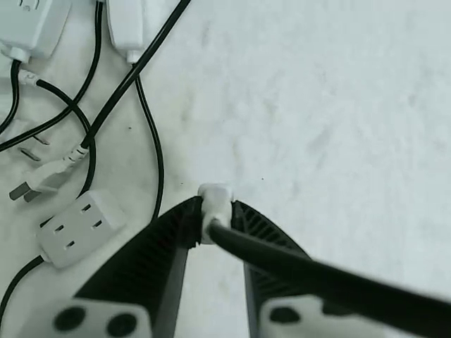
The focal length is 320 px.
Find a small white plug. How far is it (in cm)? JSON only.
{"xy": [215, 199], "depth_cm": 13.3}
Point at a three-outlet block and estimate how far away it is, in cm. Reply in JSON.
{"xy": [79, 228], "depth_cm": 20.0}
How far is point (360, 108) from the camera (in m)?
0.201
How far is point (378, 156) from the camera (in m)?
0.198
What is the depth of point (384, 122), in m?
0.199
